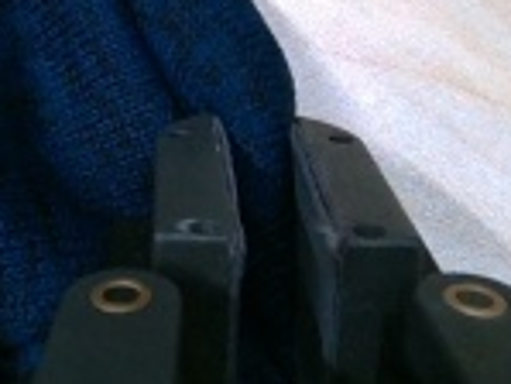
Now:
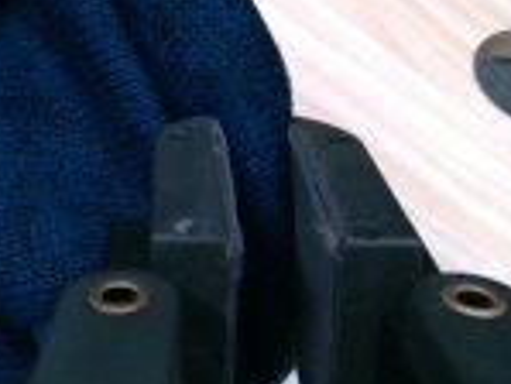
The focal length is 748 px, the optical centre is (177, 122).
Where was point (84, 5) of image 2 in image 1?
moved
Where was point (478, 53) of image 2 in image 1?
out of view
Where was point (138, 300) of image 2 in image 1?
on the gripper
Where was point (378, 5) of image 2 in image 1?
out of view
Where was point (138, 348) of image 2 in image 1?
on the gripper
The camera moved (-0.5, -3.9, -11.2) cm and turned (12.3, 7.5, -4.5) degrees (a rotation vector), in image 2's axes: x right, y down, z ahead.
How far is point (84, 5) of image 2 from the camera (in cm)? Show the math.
Match in image 1: it moved, so can't triangulate
Depth by eye ≈ 10.4 cm
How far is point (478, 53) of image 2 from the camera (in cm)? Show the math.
Match in image 1: out of view, so can't triangulate
Depth by eye ≈ 30.8 cm
